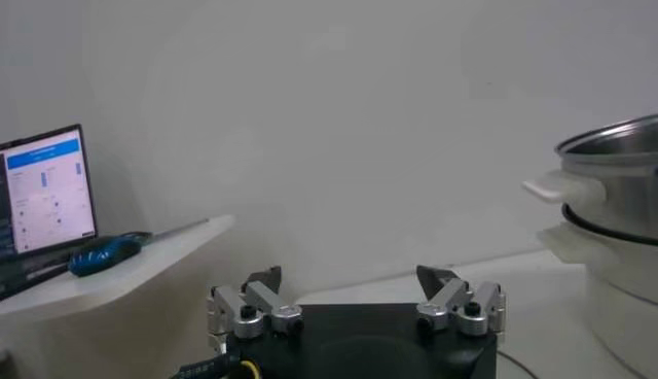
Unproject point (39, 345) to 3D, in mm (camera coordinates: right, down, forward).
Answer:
(-761, 396, 870)

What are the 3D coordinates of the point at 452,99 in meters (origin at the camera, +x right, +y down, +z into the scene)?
(0.222, -0.171, 0.618)

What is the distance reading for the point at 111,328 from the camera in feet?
2.70

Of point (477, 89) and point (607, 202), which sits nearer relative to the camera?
point (607, 202)

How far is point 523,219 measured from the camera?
2.067 feet

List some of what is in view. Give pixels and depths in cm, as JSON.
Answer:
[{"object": "laptop screen", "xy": [43, 190], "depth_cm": 68.8}]

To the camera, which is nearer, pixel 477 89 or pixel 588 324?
pixel 588 324

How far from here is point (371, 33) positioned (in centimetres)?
62.4

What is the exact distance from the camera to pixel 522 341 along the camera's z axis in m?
0.41

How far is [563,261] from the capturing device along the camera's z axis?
31.5 cm

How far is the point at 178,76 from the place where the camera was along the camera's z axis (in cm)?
70.1

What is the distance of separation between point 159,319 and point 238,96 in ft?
1.81

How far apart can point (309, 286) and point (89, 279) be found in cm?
41.4

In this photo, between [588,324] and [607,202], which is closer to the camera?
[607,202]

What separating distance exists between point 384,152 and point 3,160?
80.3cm

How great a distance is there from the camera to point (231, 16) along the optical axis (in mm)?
663

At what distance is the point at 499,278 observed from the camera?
1.849ft

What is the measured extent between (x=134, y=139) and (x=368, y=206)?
1.753ft
